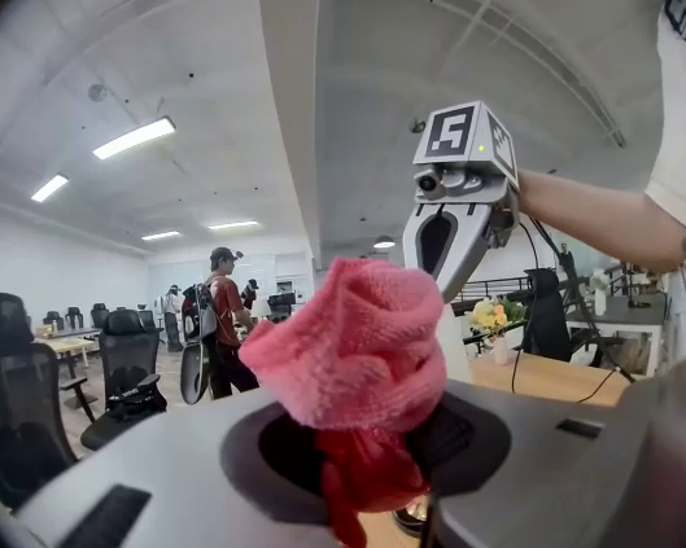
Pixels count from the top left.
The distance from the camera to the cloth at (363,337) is 0.06 m.
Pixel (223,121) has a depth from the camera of 2.09 m.
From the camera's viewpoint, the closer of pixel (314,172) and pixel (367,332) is pixel (367,332).
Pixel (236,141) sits 2.56 m from the camera.
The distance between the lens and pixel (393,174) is 3.56 m.
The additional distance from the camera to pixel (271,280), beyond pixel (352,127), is 2.52 m.
